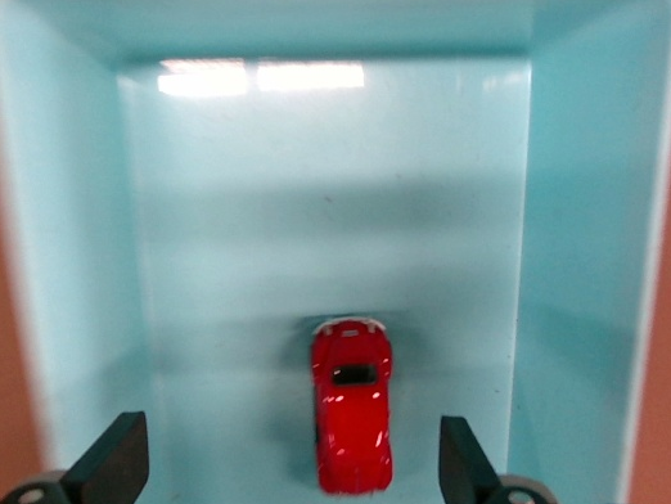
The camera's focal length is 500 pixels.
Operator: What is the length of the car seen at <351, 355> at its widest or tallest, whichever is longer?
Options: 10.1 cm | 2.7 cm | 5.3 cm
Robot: 10.1 cm
